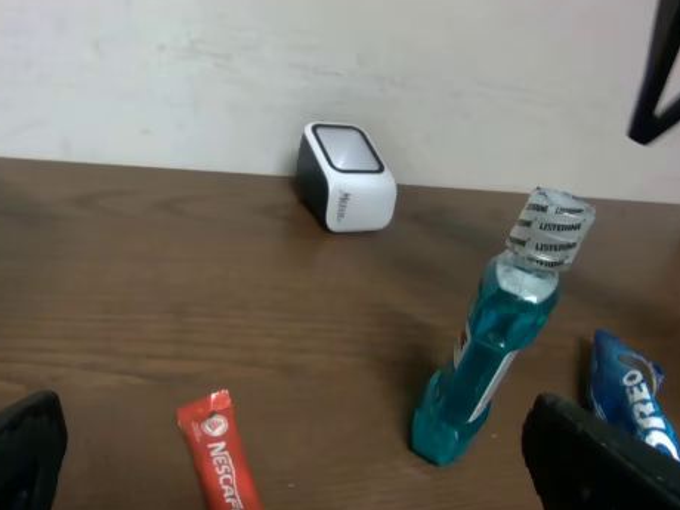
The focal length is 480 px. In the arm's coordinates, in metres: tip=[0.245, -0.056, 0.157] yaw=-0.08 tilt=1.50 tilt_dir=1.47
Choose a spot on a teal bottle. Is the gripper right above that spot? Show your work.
Teal bottle: pixel (516, 294)
Where the gripper would land: below the image
Error right in the image ≈ 0.125 m
Error up in the image ≈ 0.133 m
Image right, in the arm's axes = (cos(yaw), sin(yaw)) = (cos(-0.08), sin(-0.08)) = (0.997, -0.080)
Image up, in the arm's axes = (-sin(yaw), cos(yaw)) = (0.080, 0.997)
Move = error right × image right + error up × image up = 0.125 × (0.997, -0.080) + 0.133 × (0.080, 0.997) = (0.135, 0.123) m
Goal = tip + move = (0.245, -0.056) + (0.135, 0.123) = (0.380, 0.067) m
Distance to move = √(0.135² + 0.123²) = 0.183 m
Lined up (within 0.02 m)? 0.183 ≥ 0.02, so no
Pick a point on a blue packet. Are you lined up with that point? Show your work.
Blue packet: pixel (629, 376)
Where the gripper would land: below the image
Error right in the image ≈ 0.266 m
Error up in the image ≈ 0.180 m
Image right, in the arm's axes = (cos(yaw), sin(yaw)) = (cos(-0.08), sin(-0.08)) = (0.997, -0.080)
Image up, in the arm's axes = (-sin(yaw), cos(yaw)) = (0.080, 0.997)
Move = error right × image right + error up × image up = 0.266 × (0.997, -0.080) + 0.180 × (0.080, 0.997) = (0.280, 0.158) m
Goal = tip + move = (0.245, -0.056) + (0.280, 0.158) = (0.525, 0.102) m
Distance to move = √(0.280² + 0.158²) = 0.322 m
Lined up (within 0.02 m)? 0.322 ≥ 0.02, so no
